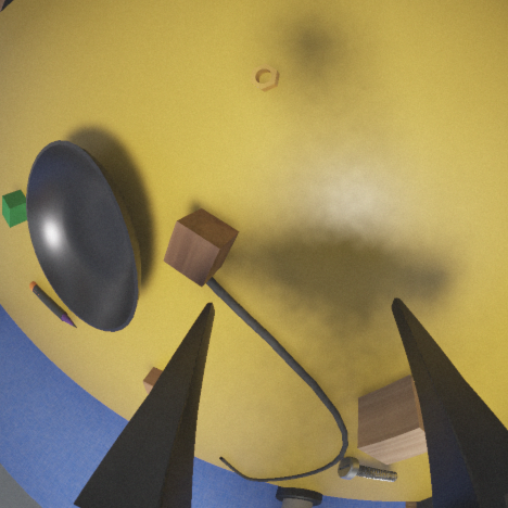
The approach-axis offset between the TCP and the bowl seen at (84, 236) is 7.5 centimetres.
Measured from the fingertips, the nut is 11.9 centimetres away.
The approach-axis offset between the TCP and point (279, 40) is 7.0 centimetres.
